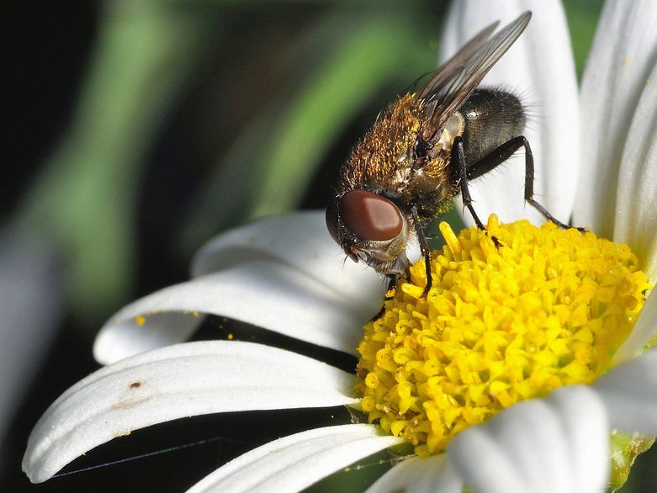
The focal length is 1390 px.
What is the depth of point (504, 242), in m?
0.044
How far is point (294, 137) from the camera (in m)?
0.057
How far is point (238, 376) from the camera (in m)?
0.044
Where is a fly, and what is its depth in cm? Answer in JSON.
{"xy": [430, 157], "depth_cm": 4.5}
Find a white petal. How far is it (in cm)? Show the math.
Pixel: (177, 394)
Edges: (33, 429), (353, 376)
Size in the image = sqrt((353 - 33)**2 + (429 - 376)**2) = 324 px
Physical size ~ 1.0 cm
Distance = focal length * physical size / size in the image = 1390 * 1.0 / 324 = 4.3 cm
